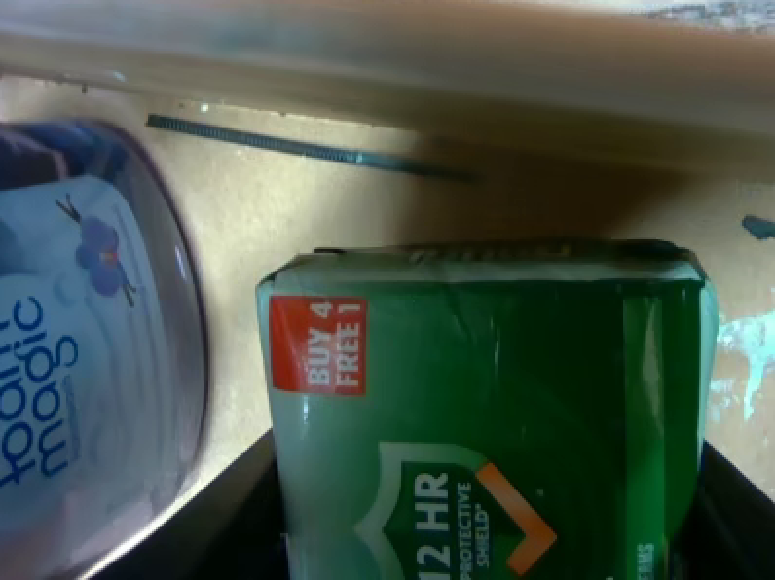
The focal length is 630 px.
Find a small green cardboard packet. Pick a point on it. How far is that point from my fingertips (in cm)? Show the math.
Where the fingertips would meet: pixel (480, 459), depth ≈ 9.5 cm
Small green cardboard packet: pixel (489, 368), depth ≈ 6.8 cm
Forward = object depth - fingertip depth = 6.8 - 9.5 = -2.7 cm
Right of the fingertips ≈ 0.1 cm
Down from the fingertips ≈ -2.0 cm
Straight-line distance = √(forward² + right² + down²) = √((-2.7)² + 0.1² + (-2.0)²) = 3.4 cm
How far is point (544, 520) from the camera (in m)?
0.069
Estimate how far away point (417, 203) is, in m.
0.125
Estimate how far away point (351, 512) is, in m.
0.071
